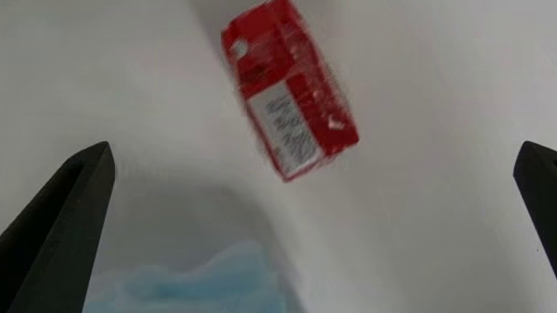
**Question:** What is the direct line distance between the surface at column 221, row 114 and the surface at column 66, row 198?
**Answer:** The distance is about 14.1 cm.

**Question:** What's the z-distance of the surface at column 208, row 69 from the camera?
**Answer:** About 23.6 cm from the camera.

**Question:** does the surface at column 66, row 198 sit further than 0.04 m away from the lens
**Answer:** yes

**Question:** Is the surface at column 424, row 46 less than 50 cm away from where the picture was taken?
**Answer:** yes

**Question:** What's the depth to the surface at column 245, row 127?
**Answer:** Estimated at 23.9 cm.

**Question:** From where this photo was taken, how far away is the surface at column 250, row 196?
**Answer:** Around 24.2 cm.

